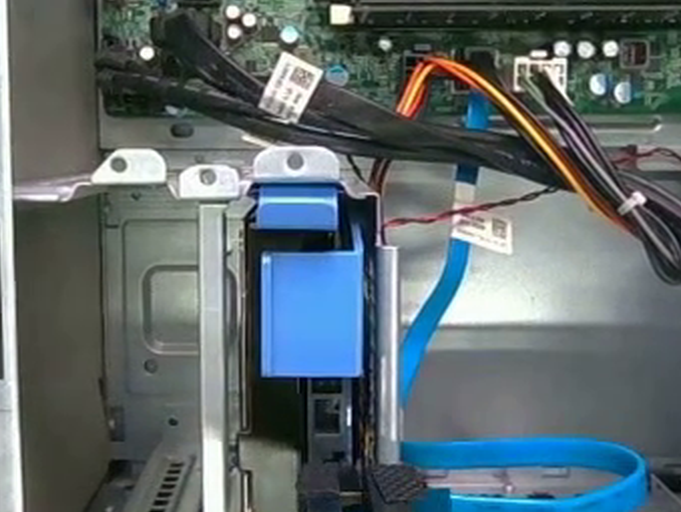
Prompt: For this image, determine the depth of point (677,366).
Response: Around 337 mm

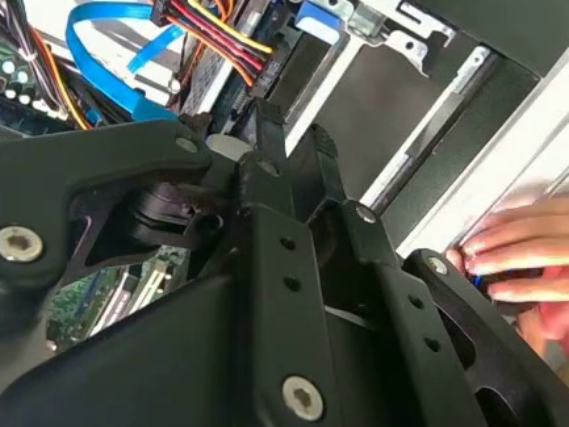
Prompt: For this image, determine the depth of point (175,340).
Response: Around 75 mm

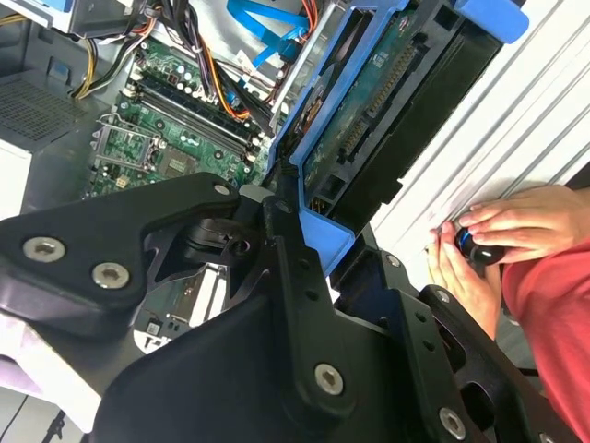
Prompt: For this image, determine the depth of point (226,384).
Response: Around 64 mm

